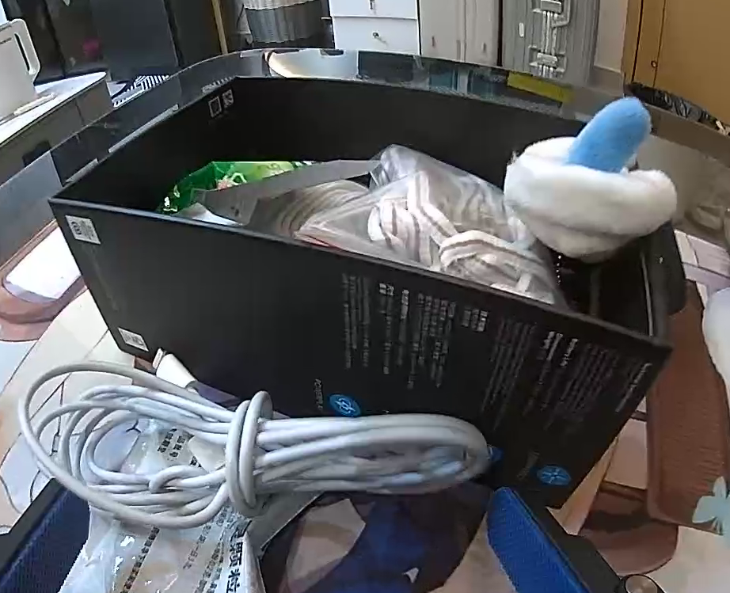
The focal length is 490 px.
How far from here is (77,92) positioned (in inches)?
33.98

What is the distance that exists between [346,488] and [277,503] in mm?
21

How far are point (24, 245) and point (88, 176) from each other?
157mm

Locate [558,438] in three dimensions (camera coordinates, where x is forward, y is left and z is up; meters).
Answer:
(0.111, -0.049, -0.034)

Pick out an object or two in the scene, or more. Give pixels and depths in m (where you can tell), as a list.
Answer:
- green plastic packet (234, 179): 0.143 m
- open black cardboard box (424, 341): 0.109 m
- coiled white charging cable (234, 444)

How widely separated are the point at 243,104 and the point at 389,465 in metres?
0.18

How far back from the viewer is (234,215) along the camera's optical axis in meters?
0.14

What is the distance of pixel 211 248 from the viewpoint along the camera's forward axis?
0.382 ft

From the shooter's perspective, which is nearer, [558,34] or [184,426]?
[184,426]

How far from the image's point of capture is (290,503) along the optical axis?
0.408ft

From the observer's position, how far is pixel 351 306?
0.365 feet

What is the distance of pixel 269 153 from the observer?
22.7 centimetres

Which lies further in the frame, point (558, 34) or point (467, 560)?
point (558, 34)

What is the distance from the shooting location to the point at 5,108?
81.0 centimetres

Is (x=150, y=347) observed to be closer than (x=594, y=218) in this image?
No

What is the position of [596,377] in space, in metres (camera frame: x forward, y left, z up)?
(0.095, -0.050, -0.016)

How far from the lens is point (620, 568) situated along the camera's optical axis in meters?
0.12

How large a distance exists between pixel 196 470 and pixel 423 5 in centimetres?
186.5
